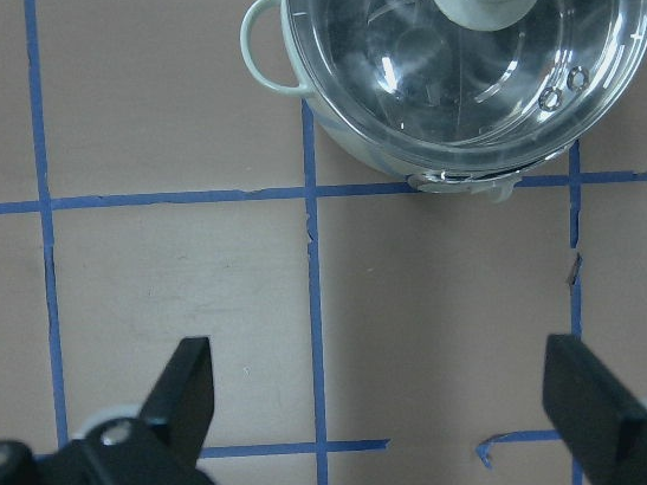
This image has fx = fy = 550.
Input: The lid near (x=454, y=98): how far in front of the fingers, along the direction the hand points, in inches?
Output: 11.7 inches from the fingertips.
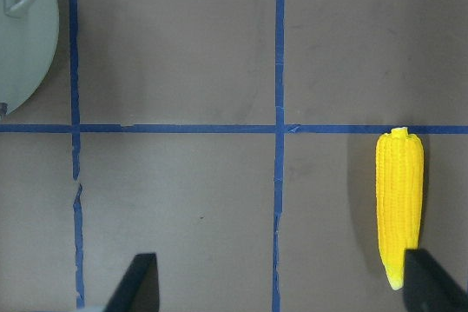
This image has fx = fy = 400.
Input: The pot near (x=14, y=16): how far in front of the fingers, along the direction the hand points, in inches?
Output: 8.2 inches from the fingertips.
